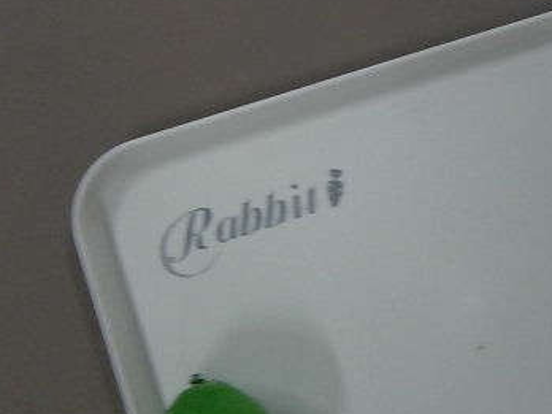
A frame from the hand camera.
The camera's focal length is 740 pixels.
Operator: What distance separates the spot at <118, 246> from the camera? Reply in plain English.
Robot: The camera sees the spot at <118, 246> at a depth of 33.7 centimeters.
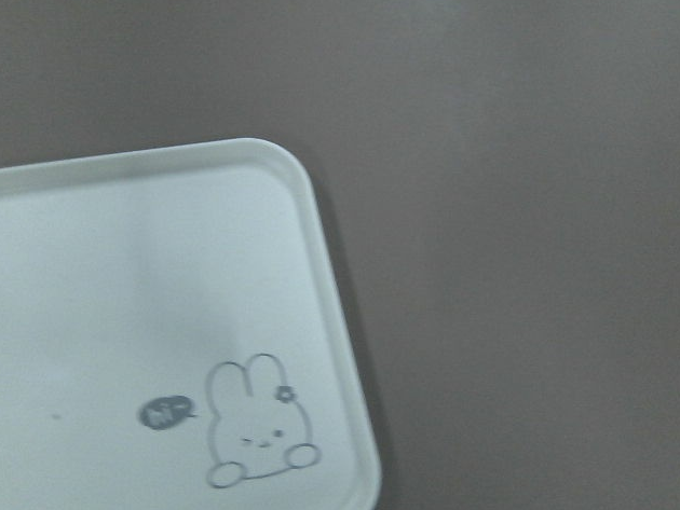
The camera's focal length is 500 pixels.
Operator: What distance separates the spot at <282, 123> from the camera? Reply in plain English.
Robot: The camera sees the spot at <282, 123> at a depth of 30.8 centimeters.
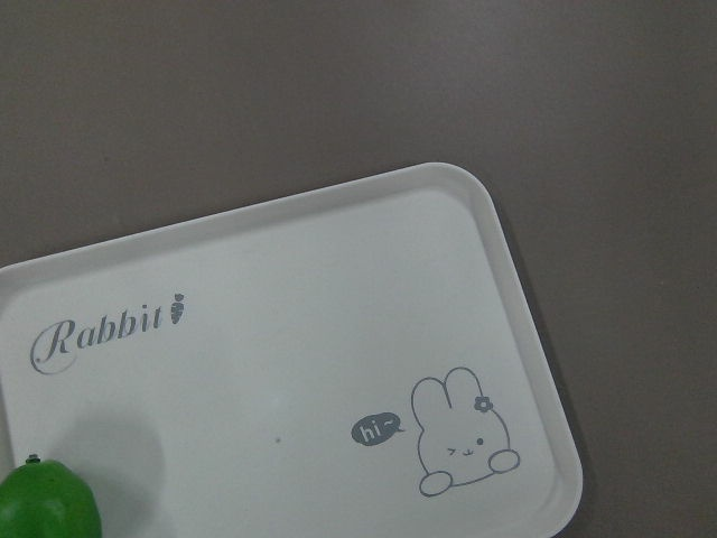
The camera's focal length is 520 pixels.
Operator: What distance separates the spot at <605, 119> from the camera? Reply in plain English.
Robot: The camera sees the spot at <605, 119> at a depth of 34.3 centimeters.
